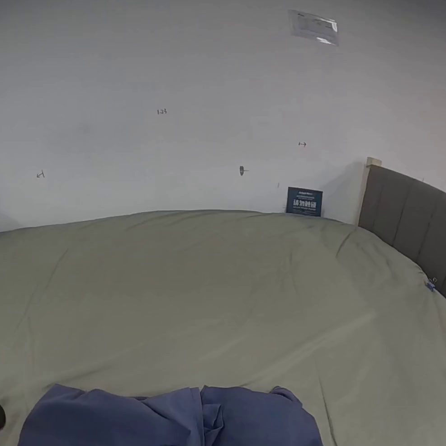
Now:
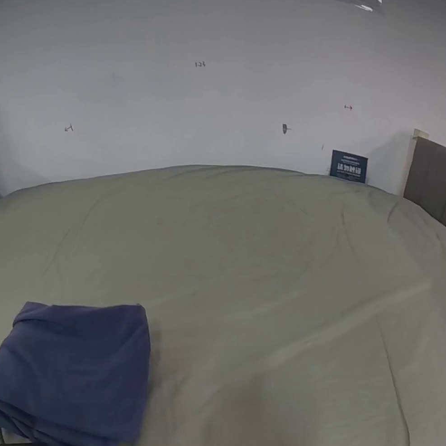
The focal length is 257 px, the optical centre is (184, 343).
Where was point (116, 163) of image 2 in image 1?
[85, 209]
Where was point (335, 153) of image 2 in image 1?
[290, 189]
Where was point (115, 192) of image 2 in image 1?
[82, 241]
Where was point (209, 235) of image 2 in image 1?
[163, 288]
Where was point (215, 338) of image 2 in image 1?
[162, 386]
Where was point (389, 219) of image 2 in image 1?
[338, 252]
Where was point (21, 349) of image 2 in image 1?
moved
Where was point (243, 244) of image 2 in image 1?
[193, 295]
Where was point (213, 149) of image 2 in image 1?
[175, 195]
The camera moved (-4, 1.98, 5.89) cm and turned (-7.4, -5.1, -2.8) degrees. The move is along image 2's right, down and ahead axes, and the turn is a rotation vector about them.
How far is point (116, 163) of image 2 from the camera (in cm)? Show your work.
Same point in image 1: (85, 209)
Lens distortion: too large to triangulate
Estimated depth ≈ 99.9 cm
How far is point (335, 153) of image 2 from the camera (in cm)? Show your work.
Same point in image 1: (290, 189)
Lens distortion: too large to triangulate
Estimated depth ≈ 78.2 cm
